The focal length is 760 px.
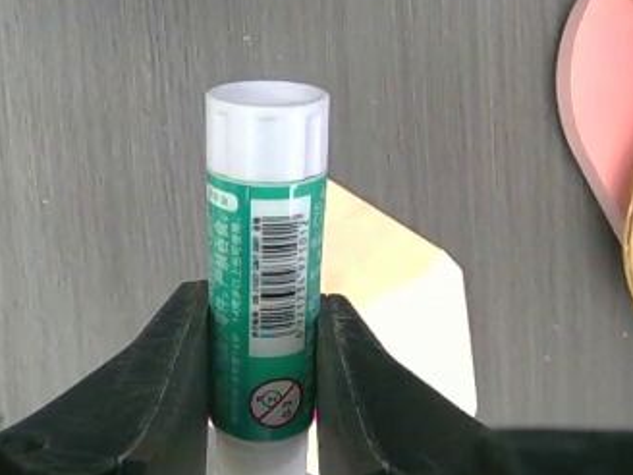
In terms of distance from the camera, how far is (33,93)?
38.9 centimetres

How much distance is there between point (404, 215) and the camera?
46.9cm

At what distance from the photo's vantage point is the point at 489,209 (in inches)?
19.21

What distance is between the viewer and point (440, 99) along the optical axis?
1.533ft

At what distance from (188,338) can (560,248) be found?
43.6 cm

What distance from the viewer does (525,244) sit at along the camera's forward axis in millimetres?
500

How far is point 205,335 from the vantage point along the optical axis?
126 mm

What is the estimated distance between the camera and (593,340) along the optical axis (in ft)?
1.731

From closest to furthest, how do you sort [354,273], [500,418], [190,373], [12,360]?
1. [190,373]
2. [12,360]
3. [354,273]
4. [500,418]

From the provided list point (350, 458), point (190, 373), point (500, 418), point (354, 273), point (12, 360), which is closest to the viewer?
point (350, 458)

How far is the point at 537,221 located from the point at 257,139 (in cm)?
42.0

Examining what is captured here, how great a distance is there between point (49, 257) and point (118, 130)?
7.9 centimetres

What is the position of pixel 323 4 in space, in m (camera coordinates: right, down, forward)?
(0.004, -0.135, 0.435)

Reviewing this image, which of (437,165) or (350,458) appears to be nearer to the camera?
(350,458)

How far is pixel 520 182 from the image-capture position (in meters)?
0.493

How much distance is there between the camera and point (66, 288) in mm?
407

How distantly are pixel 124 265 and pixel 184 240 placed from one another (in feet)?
0.118

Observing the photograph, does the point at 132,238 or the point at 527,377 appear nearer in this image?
the point at 132,238

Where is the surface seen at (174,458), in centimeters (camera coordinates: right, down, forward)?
(-1.7, 2.7, 9.1)

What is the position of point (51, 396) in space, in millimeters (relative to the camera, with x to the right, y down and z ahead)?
(-146, 88, 411)

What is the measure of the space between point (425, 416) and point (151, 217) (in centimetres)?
34.9

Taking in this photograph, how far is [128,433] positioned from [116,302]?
1.154 feet
